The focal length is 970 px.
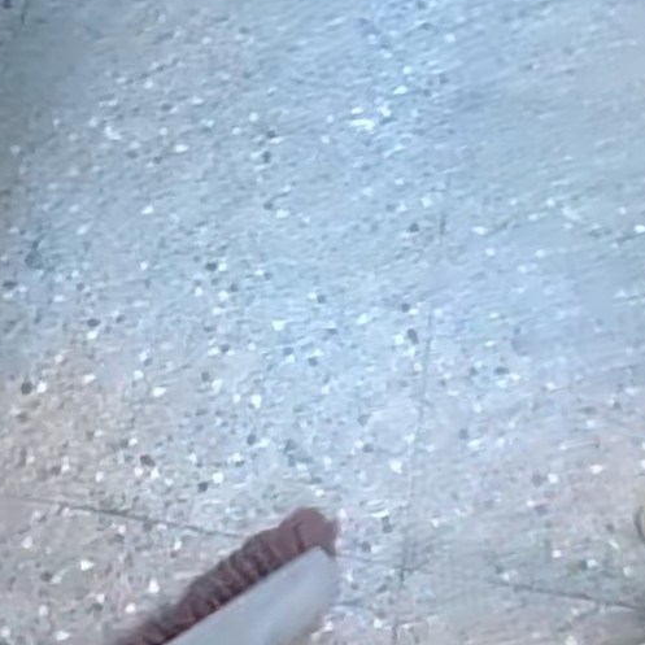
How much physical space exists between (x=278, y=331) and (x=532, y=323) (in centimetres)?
30.7

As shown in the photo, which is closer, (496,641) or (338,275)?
(496,641)

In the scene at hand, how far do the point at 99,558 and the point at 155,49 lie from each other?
25.84 inches

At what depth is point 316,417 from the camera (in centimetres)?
112.9

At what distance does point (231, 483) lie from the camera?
1092 mm

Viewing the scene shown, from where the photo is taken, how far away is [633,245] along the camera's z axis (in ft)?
4.041

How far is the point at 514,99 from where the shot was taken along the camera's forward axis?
1.291 meters

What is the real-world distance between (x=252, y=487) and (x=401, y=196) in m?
0.410

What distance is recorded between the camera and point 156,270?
117.1 centimetres

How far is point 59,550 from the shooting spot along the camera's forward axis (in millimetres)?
1049

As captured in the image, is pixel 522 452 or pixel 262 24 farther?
pixel 262 24

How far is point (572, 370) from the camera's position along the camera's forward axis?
1170 mm

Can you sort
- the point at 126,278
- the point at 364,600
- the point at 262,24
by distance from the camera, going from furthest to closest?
the point at 262,24
the point at 126,278
the point at 364,600

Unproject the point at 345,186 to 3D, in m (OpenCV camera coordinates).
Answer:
(0.029, -0.172, 1.228)

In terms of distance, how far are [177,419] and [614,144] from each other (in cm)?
67.0

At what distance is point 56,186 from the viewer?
47.00 inches

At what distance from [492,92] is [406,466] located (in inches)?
20.35

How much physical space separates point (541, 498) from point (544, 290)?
0.254 meters

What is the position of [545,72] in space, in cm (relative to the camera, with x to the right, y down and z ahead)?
(30.0, -33.7, 131.1)

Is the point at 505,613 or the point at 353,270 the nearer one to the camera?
the point at 505,613

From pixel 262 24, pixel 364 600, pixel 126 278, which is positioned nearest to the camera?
pixel 364 600

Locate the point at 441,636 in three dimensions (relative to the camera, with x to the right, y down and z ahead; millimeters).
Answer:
(127, 335, 1059)

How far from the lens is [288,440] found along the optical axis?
1115 millimetres
